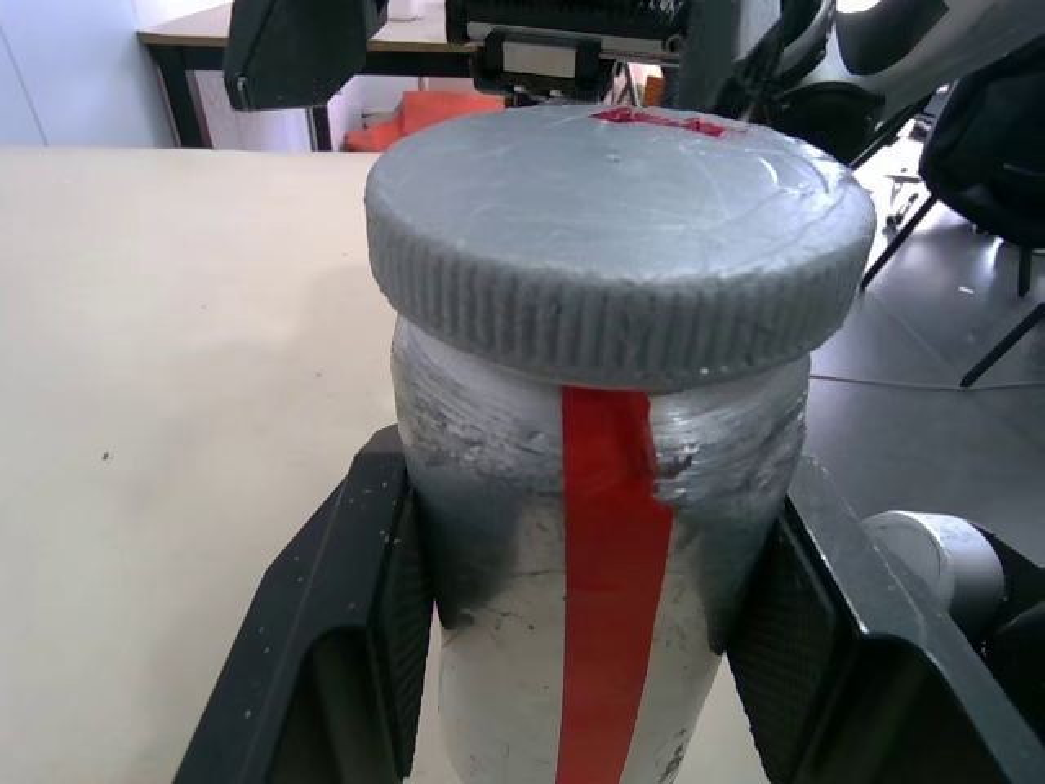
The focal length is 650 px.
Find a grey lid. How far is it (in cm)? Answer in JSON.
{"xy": [572, 245], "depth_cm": 5.4}
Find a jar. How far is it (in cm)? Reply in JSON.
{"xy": [676, 330], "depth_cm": 5.2}
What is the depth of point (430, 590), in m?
0.080
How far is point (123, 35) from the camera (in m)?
0.890
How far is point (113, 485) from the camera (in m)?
0.262
